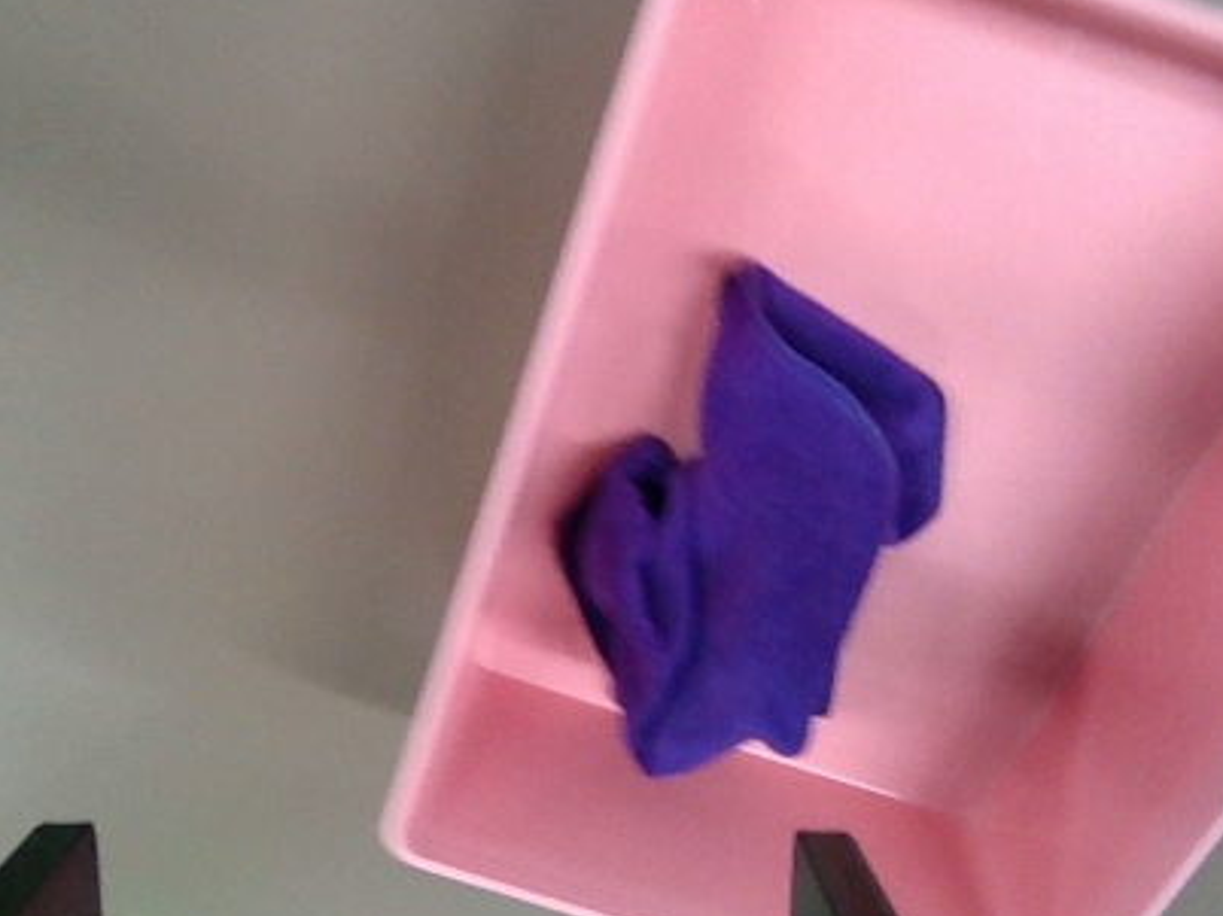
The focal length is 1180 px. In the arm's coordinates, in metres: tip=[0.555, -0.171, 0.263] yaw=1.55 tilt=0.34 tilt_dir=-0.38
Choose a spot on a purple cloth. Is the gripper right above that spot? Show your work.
Purple cloth: pixel (716, 567)
Where the gripper would land: (591, 275)
Offset right in the image ≈ 0.046 m
Offset up in the image ≈ -0.084 m
Image right, in the arm's axes = (cos(yaw), sin(yaw)) = (cos(1.55), sin(1.55)) = (0.021, 1.000)
Image up, in the arm's axes = (-sin(yaw), cos(yaw)) = (-1.000, 0.021)
Move = offset right × image right + offset up × image up = 0.046 × (0.021, 1.000) + (-0.084) × (-1.000, 0.021) = (0.085, 0.044) m
Target = tip + move = (0.555, -0.171) + (0.085, 0.044) = (0.640, -0.127) m
Distance to move = √(0.085² + 0.044²) = 0.096 m
Lined up (within 0.02 m)? 0.096 ≥ 0.02, so no
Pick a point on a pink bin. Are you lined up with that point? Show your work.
Pink bin: pixel (1181, 248)
Where the gripper would land: (591, 275)
Offset right in the image ≈ 0.192 m
Offset up in the image ≈ 0.014 m
Image right, in the arm's axes = (cos(yaw), sin(yaw)) = (cos(1.55), sin(1.55)) = (0.021, 1.000)
Image up, in the arm's axes = (-sin(yaw), cos(yaw)) = (-1.000, 0.021)
Move = offset right × image right + offset up × image up = 0.192 × (0.021, 1.000) + 0.014 × (-1.000, 0.021) = (-0.010, 0.192) m
Target = tip + move = (0.555, -0.171) + (-0.010, 0.192) = (0.545, 0.021) m
Distance to move = √((-0.010)² + 0.192²) = 0.192 m
Lined up (within 0.02 m)? 0.192 ≥ 0.02, so no
